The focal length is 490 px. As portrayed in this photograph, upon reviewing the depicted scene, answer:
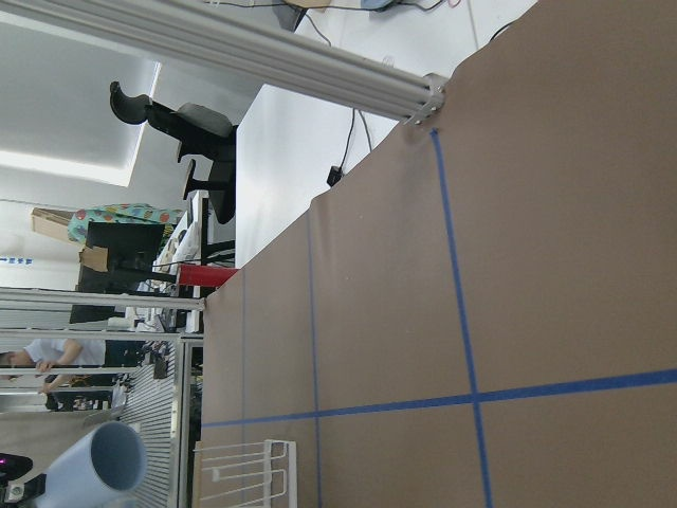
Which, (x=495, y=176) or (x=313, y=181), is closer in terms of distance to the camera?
(x=495, y=176)

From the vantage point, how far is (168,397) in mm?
2202

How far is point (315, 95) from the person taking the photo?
0.626 meters

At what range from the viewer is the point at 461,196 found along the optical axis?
60.6 cm

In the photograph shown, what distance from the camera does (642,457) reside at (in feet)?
1.289

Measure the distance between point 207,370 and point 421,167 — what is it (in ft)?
3.633

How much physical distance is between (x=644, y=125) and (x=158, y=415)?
7.974ft

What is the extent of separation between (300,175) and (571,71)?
90.6cm

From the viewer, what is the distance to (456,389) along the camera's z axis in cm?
58.3

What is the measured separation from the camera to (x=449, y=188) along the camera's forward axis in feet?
2.065

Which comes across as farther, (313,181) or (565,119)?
(313,181)

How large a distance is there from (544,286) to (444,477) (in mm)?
268

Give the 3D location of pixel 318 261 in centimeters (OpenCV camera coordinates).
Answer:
(-3.8, 1.8, 93.4)

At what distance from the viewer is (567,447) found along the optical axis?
0.451m

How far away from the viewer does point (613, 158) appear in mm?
439

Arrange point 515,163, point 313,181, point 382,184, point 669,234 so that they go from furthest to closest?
point 313,181
point 382,184
point 515,163
point 669,234

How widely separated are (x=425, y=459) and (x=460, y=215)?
0.313 m

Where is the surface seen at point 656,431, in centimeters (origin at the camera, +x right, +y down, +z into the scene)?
(25.3, 14.2, 38.6)

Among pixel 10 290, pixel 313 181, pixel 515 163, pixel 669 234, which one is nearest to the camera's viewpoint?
pixel 669 234

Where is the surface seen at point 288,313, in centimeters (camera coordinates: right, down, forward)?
(-10.7, 13.0, 103.4)

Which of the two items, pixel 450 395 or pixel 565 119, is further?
pixel 450 395

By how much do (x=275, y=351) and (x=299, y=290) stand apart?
173mm

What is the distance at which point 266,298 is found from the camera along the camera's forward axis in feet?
3.776
